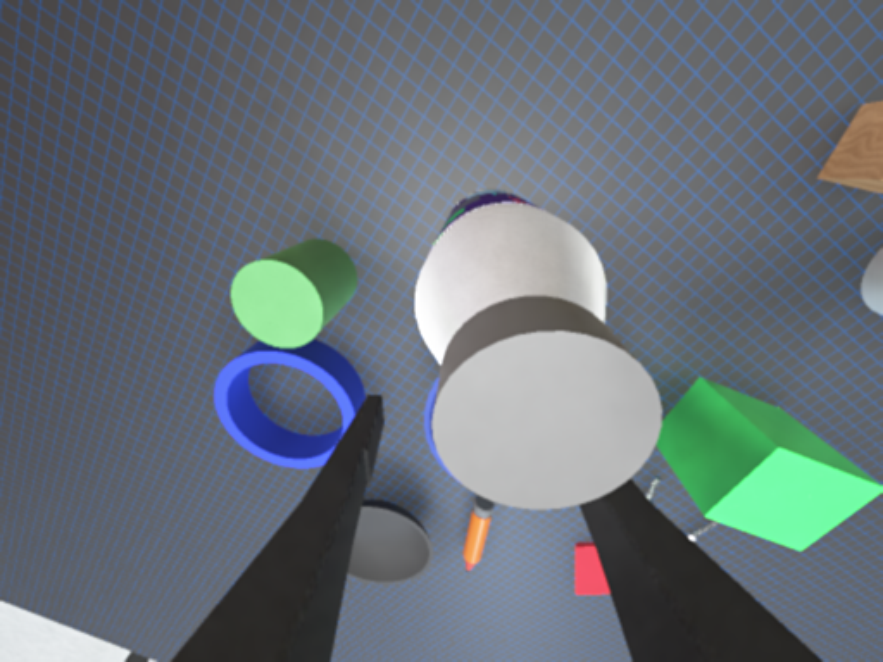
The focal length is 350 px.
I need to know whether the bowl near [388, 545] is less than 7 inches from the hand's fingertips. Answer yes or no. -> no
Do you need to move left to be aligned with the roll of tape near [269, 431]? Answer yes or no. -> yes
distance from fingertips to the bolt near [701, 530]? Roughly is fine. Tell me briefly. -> From the end effector fingertips to the bolt near [701, 530] it is 25 centimeters.
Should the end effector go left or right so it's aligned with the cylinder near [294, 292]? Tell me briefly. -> Relative to the gripper, the cylinder near [294, 292] is on the left.
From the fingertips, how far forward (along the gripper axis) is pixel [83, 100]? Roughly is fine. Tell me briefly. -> Pixel [83, 100] lies ahead of the gripper tips, along the gripper axis, by 8 centimeters.
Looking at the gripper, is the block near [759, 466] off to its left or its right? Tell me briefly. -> Compared with the jaws, the block near [759, 466] is off to the right.
